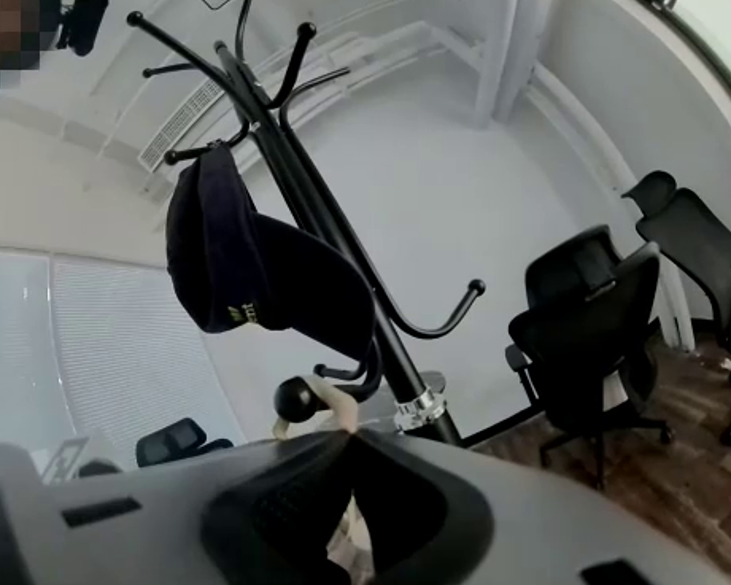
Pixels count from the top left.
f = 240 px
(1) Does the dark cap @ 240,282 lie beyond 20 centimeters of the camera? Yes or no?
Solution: no
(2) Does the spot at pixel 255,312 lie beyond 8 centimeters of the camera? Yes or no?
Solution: yes
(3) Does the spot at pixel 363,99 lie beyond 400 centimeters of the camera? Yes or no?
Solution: no
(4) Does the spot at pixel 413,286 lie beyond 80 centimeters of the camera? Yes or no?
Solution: yes
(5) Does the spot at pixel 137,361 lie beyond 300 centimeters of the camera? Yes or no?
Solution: no
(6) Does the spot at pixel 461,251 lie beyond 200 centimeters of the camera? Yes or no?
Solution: no
